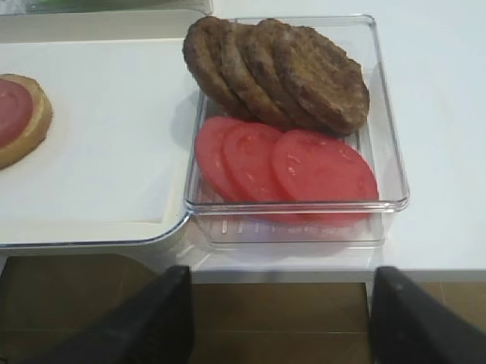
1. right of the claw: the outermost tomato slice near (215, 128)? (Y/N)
N
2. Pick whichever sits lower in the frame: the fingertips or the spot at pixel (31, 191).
the fingertips
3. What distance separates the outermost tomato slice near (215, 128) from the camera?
~29.6 cm
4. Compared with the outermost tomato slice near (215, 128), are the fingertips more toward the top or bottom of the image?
bottom
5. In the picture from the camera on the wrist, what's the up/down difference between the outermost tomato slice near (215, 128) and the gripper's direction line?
up 0.6 cm
